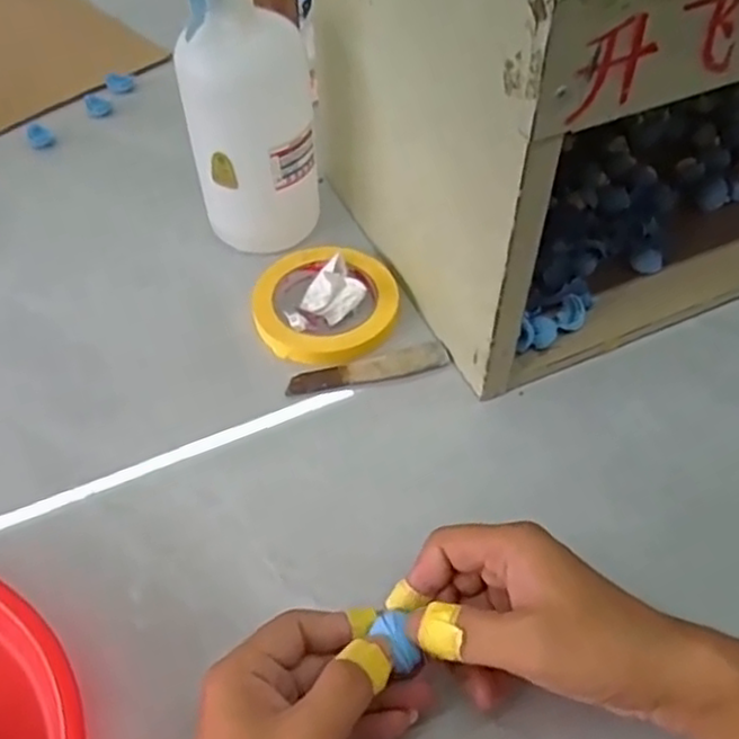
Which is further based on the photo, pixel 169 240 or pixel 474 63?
pixel 169 240

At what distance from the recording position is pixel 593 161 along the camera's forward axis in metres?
0.630

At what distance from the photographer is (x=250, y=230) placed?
0.592 meters

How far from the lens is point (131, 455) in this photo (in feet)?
1.651

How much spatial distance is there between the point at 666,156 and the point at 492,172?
0.325 m

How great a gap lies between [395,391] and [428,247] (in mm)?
103

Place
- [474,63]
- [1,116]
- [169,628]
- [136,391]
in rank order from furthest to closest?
1. [1,116]
2. [136,391]
3. [169,628]
4. [474,63]

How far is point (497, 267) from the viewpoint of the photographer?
0.436 m

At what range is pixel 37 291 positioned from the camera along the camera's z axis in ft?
1.973

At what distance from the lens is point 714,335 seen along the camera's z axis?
1.824 ft

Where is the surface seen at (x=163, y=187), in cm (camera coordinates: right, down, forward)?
(-18.3, -16.2, 67.1)

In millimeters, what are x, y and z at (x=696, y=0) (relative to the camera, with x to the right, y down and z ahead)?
(150, -170, 346)

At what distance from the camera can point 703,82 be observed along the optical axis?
387mm

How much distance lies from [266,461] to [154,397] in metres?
0.103

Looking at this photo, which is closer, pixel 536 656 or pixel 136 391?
pixel 536 656

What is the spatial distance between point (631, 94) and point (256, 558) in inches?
12.97

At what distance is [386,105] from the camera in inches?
20.21

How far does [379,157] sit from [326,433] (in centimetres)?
20.9

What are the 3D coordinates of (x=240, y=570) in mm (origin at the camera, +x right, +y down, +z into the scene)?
(-77, 121, 451)

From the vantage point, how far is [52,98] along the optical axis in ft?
2.452

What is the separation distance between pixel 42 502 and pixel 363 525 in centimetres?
20.4

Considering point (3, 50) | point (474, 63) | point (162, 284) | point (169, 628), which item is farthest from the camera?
point (3, 50)

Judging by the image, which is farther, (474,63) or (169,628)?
(169,628)
